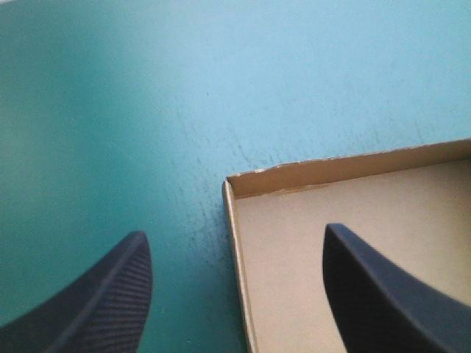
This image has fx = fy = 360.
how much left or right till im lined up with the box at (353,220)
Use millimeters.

125 millimeters to the right.

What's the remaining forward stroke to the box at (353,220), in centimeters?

Around 22.8 centimeters forward.

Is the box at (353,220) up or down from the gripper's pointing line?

It's down in the gripper's frame.

